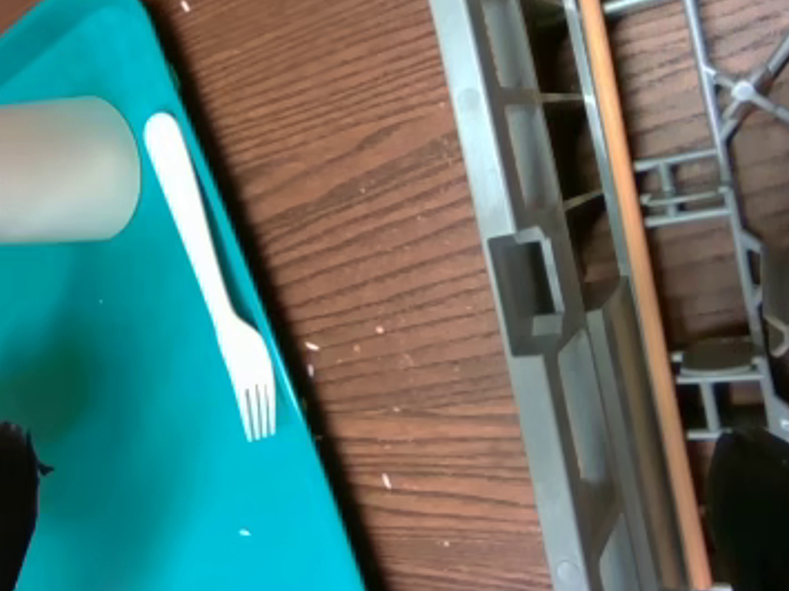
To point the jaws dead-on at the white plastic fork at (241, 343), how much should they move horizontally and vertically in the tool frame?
It's 6.2 cm to the left and 12.8 cm down.

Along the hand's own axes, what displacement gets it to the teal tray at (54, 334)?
The fingertips will meet the teal tray at (54, 334) after a gripper-frame move of 18.4 cm to the left, 17.1 cm down and 27.1 cm forward.

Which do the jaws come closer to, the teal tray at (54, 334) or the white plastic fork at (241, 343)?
The white plastic fork is nearer.

